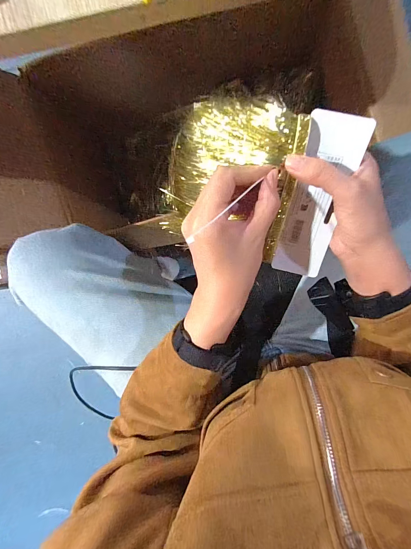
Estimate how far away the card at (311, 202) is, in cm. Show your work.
Opposite edges: (344, 113), (302, 275)
Physical size ≈ 17.1 cm
Size in the image = sqrt((344 - 302)^2 + (275 - 113)^2) = 167 px
Focal length ≈ 270 px
Distance from the camera = focal length * physical size / size in the image = 270 * 17.1 / 167 = 27.6 cm
